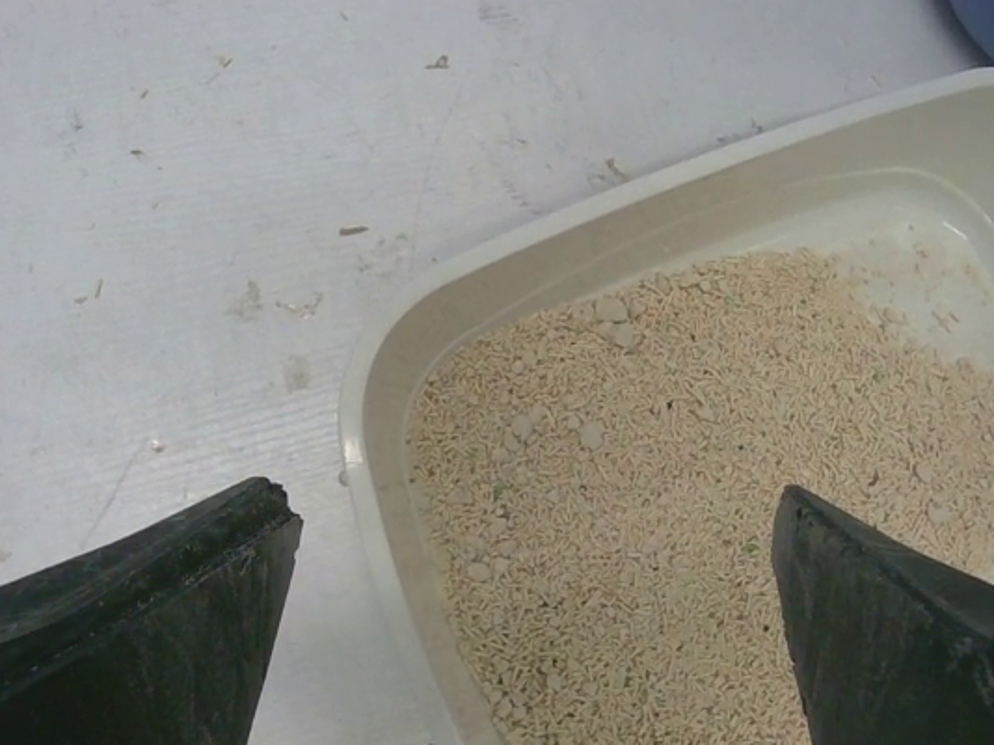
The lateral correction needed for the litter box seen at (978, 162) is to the right.
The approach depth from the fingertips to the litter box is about 25 centimetres.
